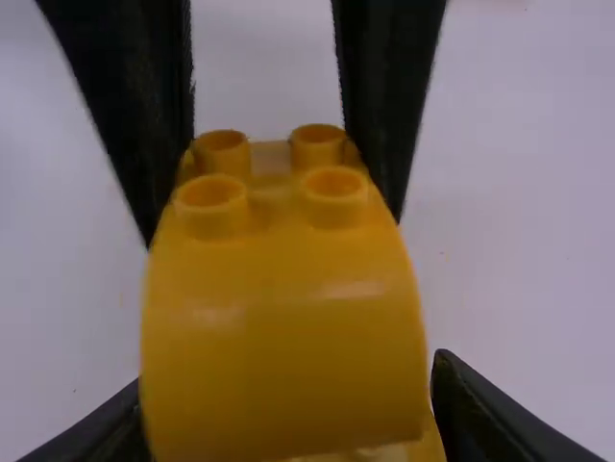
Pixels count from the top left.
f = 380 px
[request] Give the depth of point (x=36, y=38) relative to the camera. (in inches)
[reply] It's 9.2 in away.
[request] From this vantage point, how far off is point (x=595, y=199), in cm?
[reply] 18.5 cm.
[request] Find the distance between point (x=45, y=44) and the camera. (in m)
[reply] Point (x=45, y=44) sits about 0.231 m away.
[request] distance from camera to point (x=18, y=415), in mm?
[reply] Roughly 105 mm.
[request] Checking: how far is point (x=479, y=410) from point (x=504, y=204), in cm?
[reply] Just about 13.4 cm.
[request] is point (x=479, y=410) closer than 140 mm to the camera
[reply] yes
